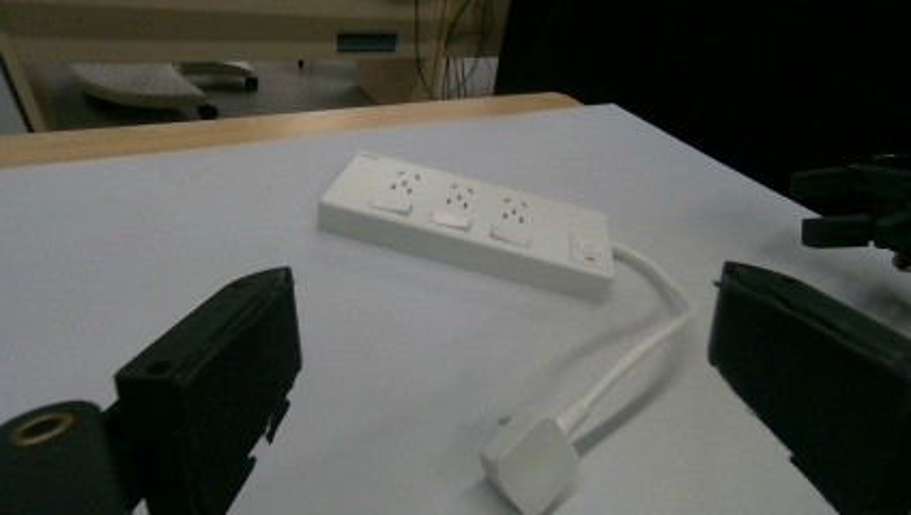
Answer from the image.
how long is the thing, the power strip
21.0 centimeters
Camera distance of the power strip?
33.5 centimeters
